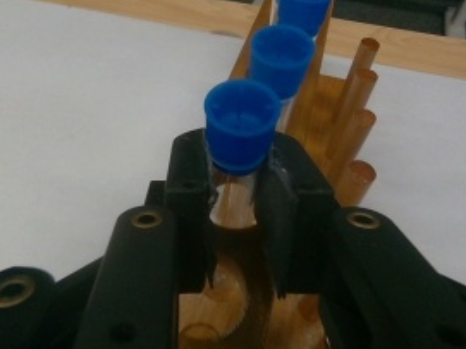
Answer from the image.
Q: What's the blue cap at pixel x=243, y=107's width?
A: 1.2 cm.
Q: real length of the blue cap at pixel x=243, y=107?
A: 1.9 cm.
